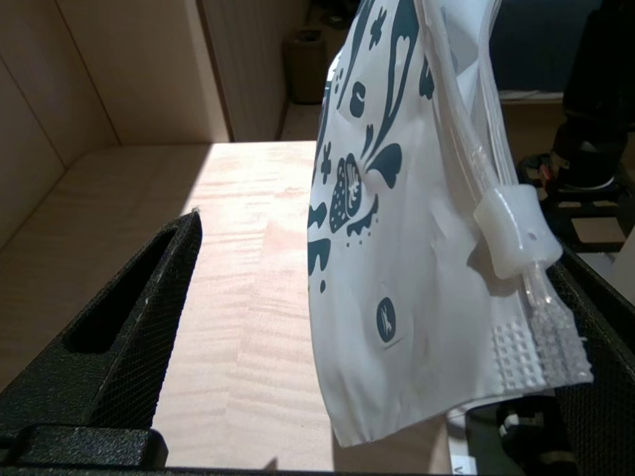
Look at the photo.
The surface at column 196, row 141 has a depth from the camera of 47.3 centimetres.
From where the picture was taken, the surface at column 43, row 204 is about 41.4 centimetres away.
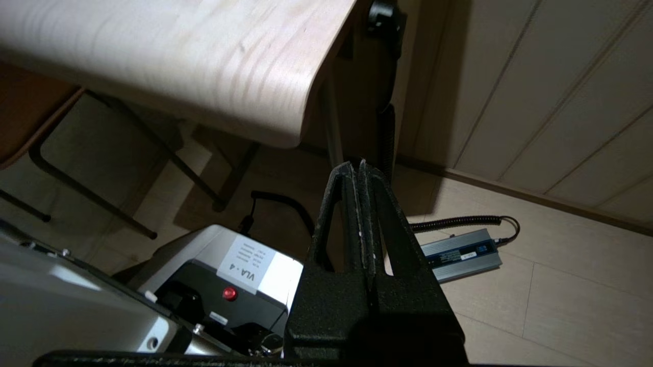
The grey power adapter @ column 456, row 255 has a depth from the camera of 92.8 centimetres.
From where the picture was taken, the surface at column 447, row 279 is about 91.3 centimetres away.
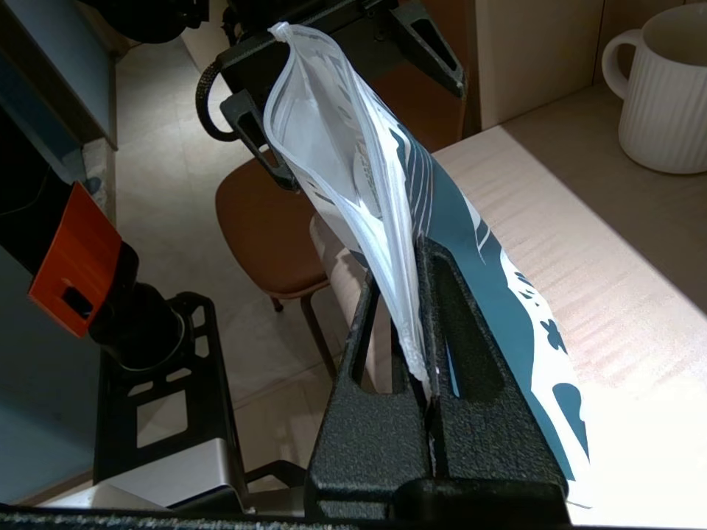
The surface at column 515, row 40 has a depth from the camera of 40.7 centimetres.
From where the picture was taken, the surface at column 70, row 454 is about 113.0 centimetres away.
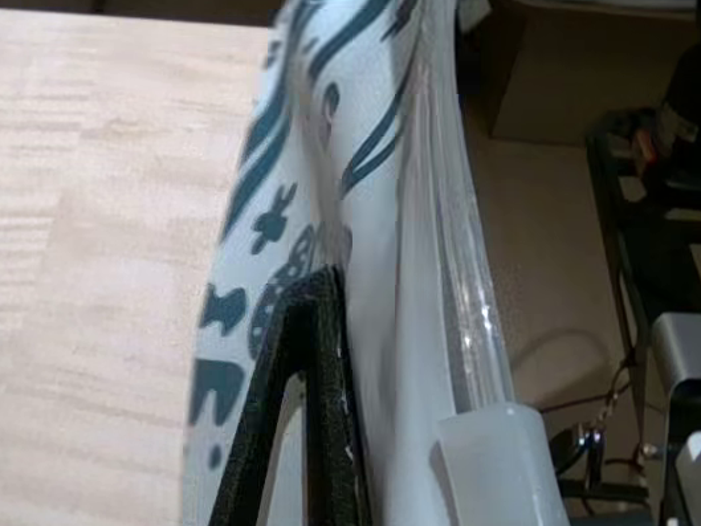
The surface at column 178, row 5 has a depth from the camera of 181.0 centimetres.
From where the picture was taken, the surface at column 80, row 36 is about 38.9 centimetres away.
